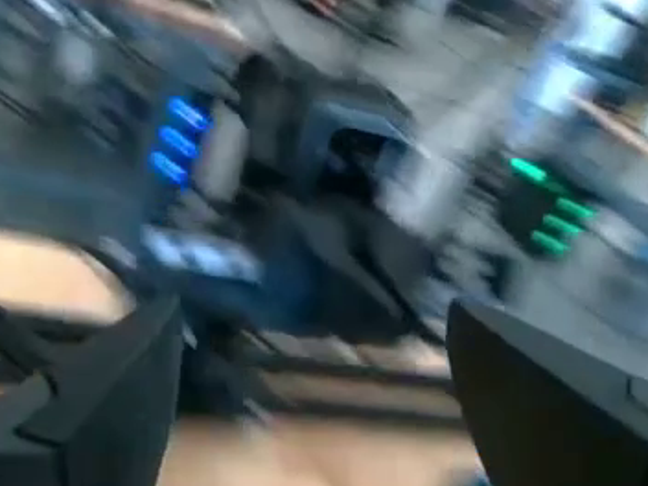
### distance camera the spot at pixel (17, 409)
62 mm

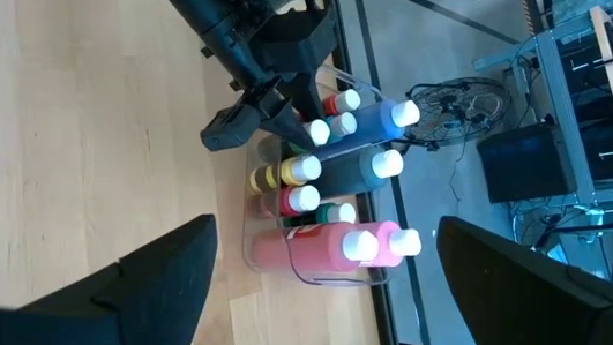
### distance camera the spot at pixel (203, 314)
406 mm

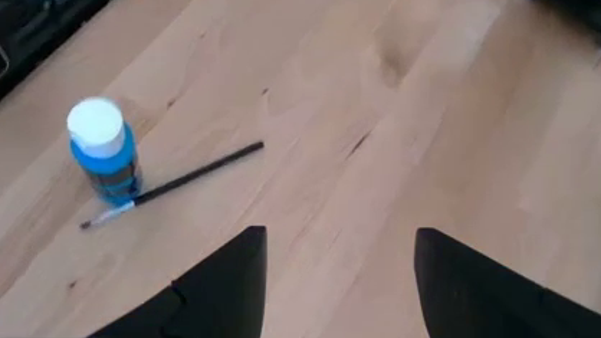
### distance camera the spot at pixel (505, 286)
75 mm

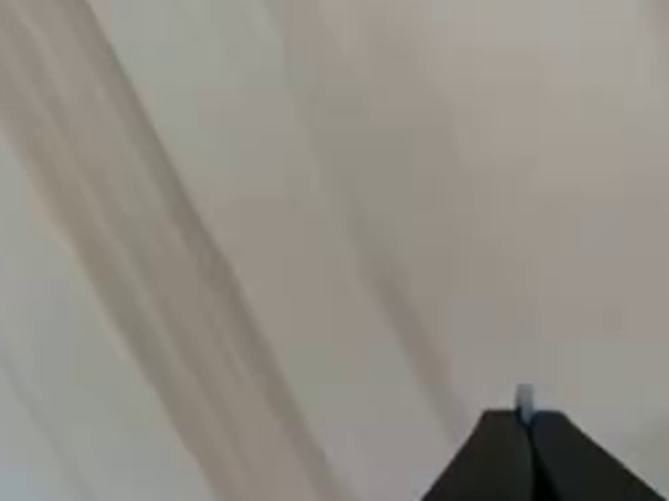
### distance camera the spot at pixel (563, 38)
167 mm

